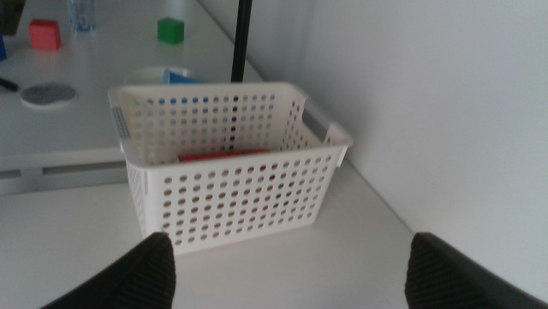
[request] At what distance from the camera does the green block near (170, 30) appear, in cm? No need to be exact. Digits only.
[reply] 100
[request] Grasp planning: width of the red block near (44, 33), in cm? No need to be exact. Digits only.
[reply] 6
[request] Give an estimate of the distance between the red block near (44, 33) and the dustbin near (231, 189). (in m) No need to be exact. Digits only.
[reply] 0.67
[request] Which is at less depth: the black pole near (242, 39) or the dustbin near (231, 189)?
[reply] dustbin
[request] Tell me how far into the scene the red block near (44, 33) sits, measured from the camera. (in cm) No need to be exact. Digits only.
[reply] 84
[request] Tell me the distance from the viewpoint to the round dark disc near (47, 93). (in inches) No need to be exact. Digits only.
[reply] 28
